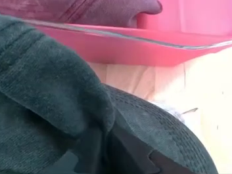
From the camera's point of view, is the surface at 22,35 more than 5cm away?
Yes.
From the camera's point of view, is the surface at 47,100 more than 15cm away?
No.
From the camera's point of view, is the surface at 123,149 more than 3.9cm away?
Yes.
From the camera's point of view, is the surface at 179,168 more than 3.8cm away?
Yes.
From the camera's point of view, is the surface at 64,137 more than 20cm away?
No.
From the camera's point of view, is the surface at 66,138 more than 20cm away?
No.
